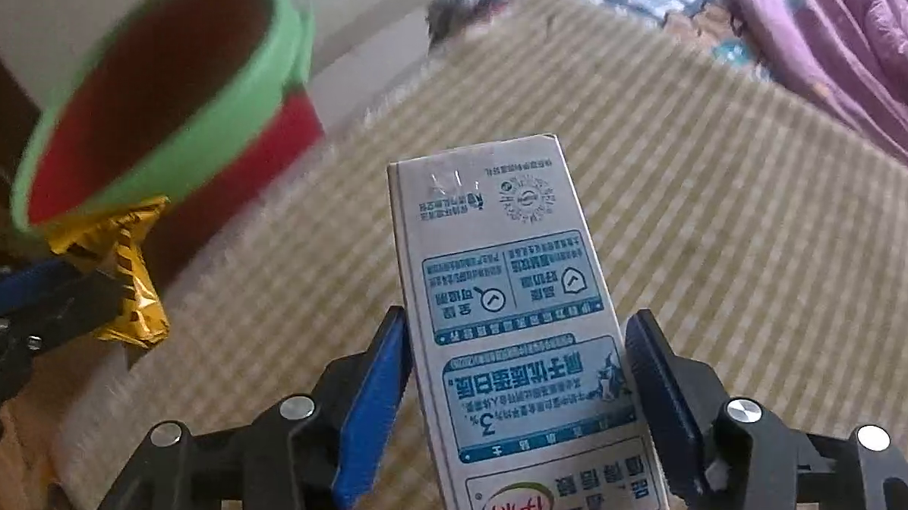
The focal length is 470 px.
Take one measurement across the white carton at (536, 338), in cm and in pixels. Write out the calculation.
Physical span ≈ 4.6 cm
Edge pixels: (416, 372), (615, 317)
Span in the image = sqrt((615 - 416)^2 + (372 - 317)^2) = 206 px
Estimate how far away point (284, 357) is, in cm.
16.9
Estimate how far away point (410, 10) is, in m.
1.734
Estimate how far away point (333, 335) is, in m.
0.173
